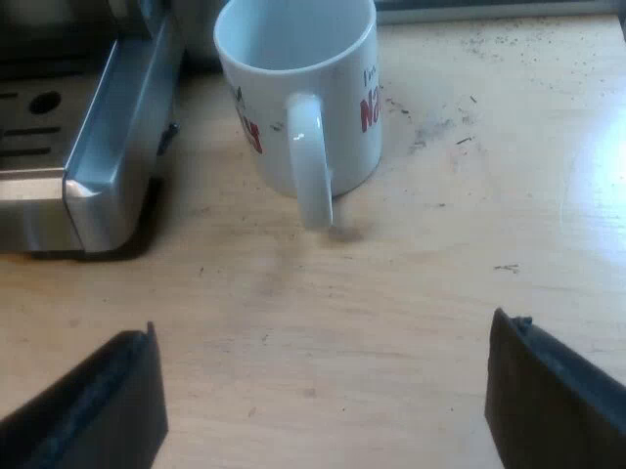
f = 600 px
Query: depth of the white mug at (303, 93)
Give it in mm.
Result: About 285 millimetres from the camera.
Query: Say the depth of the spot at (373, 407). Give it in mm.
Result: The spot at (373, 407) sits about 278 millimetres away.
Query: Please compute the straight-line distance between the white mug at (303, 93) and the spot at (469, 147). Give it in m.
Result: I get 0.126 metres.
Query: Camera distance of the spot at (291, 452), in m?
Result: It's roughly 0.271 metres from the lens.
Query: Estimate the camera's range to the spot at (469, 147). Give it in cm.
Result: I'd say 36.3 centimetres.
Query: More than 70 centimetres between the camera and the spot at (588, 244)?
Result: No.
